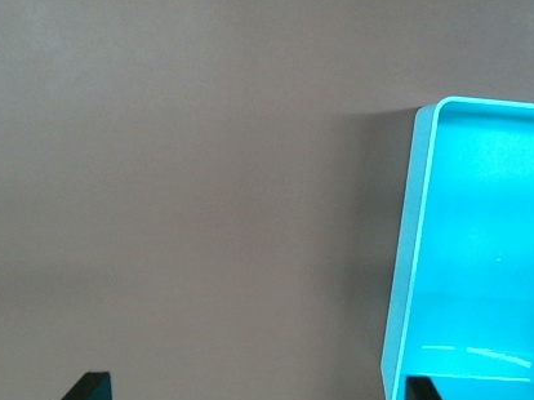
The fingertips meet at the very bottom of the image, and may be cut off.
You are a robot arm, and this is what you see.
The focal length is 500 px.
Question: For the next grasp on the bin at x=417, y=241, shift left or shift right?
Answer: It's right for the bin at x=417, y=241.

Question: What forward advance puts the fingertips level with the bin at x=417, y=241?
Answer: Estimated 26.2 cm.

